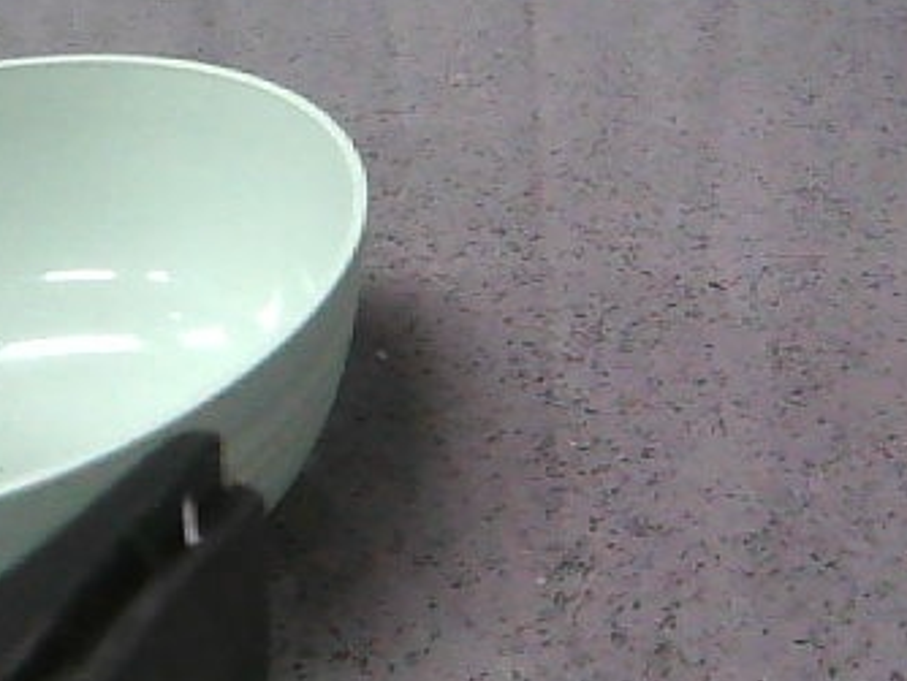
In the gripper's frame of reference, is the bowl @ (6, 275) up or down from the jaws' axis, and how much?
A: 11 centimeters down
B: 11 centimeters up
A
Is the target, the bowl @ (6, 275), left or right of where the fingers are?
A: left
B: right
A
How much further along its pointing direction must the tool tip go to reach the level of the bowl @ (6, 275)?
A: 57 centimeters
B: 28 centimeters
B
